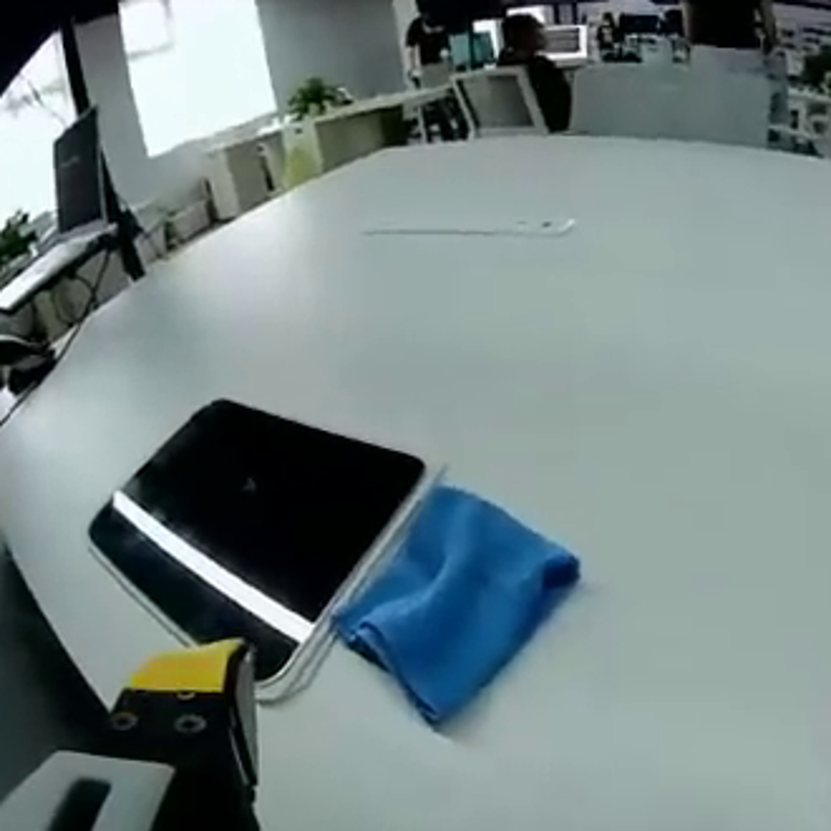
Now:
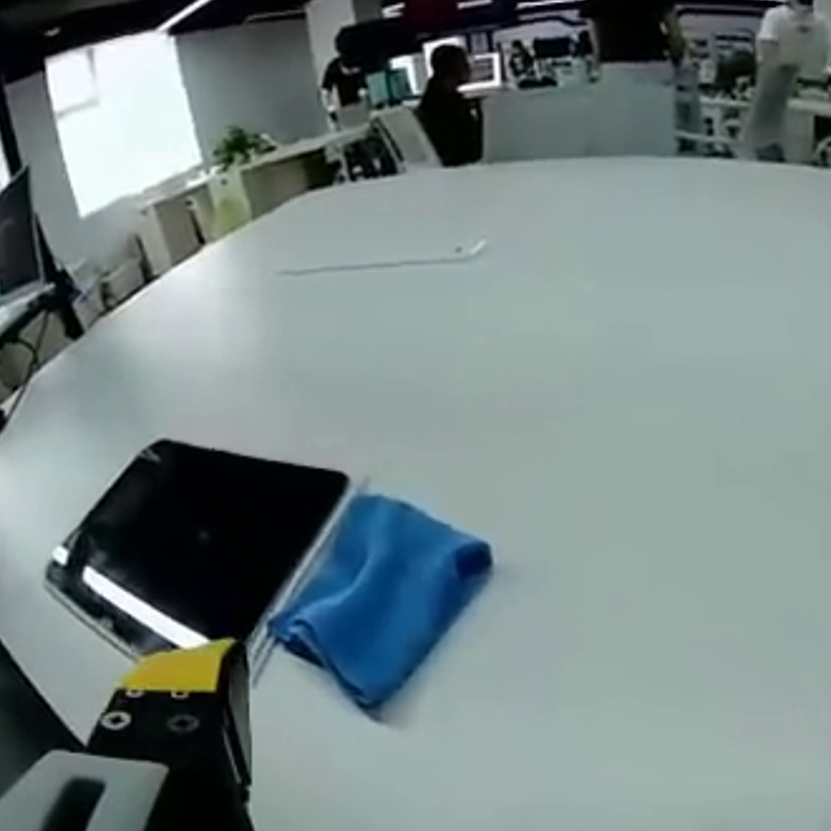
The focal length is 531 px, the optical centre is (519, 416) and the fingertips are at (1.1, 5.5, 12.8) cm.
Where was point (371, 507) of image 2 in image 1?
[451, 503]
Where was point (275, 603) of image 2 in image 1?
[340, 595]
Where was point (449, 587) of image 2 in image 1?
[531, 601]
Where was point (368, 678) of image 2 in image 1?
[437, 692]
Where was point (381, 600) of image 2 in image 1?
[458, 609]
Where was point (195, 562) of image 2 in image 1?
[253, 538]
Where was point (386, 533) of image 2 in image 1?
[467, 535]
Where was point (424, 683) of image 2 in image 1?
[495, 700]
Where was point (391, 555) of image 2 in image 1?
[471, 560]
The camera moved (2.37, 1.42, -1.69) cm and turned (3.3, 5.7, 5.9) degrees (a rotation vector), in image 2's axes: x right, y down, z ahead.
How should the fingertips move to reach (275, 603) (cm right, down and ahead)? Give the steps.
Match in image 1: (340, 595)
Lens distortion: too large to triangulate
Depth ~ 23.1 cm
Right of the camera ~ -12.1 cm
Down from the camera ~ 9.2 cm
From the fingertips = (right, down, depth) - fingertips = (-12.1, 9.2, 23.1) - (1.1, 5.5, 12.8) = (-13.2, 3.7, 10.3) cm
Would the fingertips close on that exact spot? no
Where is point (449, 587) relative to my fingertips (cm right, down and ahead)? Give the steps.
Match in image 1: (531, 601)
Lens distortion: too large to triangulate
Depth ~ 22.6 cm
Right of the camera ~ -3.1 cm
Down from the camera ~ 7.6 cm
From the fingertips = (right, down, depth) - fingertips = (-3.1, 7.6, 22.6) - (1.1, 5.5, 12.8) = (-4.2, 2.1, 9.8) cm
Would the fingertips close on that exact spot? no
